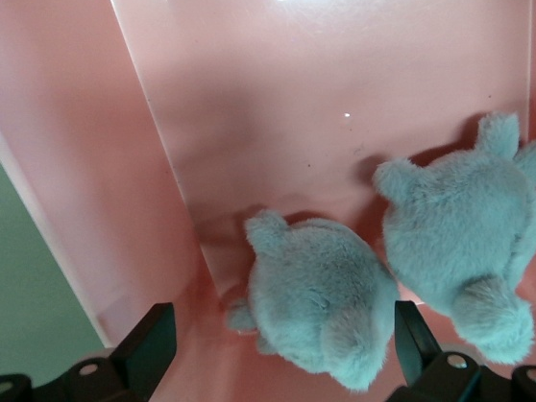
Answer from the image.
Query: In the end effector's frame, what displacement reaches the plush toy @ column 464, row 214, in metres? No need to be exact.
Result: 0.09 m right; 0.04 m up; 0.02 m forward
